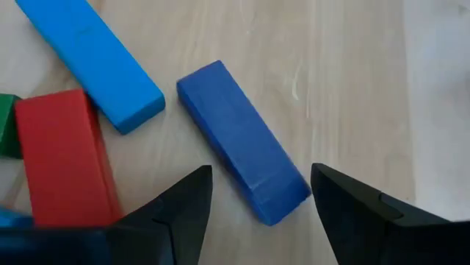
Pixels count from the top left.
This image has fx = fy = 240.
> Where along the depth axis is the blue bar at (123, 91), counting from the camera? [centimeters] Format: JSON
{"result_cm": 9.8}
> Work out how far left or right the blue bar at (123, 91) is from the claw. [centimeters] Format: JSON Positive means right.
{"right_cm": -5.7}
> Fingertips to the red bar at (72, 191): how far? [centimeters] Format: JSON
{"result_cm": 7.4}
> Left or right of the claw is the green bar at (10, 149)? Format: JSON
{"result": "left"}
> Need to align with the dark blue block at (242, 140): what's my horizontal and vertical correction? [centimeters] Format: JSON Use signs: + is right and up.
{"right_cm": -0.8, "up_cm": 1.7}
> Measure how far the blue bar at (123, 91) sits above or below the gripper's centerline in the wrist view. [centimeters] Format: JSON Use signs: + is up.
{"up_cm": 3.7}
